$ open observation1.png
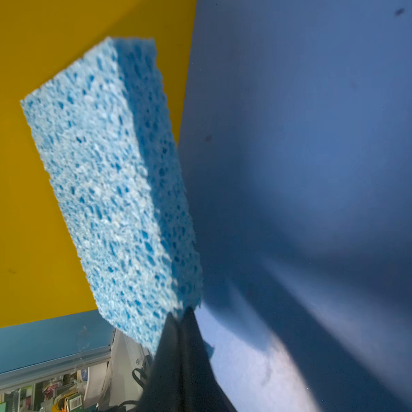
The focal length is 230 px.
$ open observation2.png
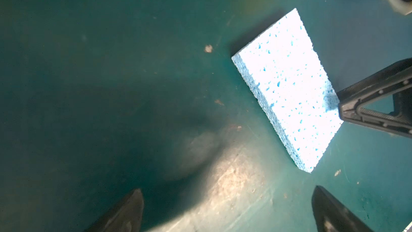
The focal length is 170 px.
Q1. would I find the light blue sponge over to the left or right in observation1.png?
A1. Left.

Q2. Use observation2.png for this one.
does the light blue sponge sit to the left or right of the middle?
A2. Right.

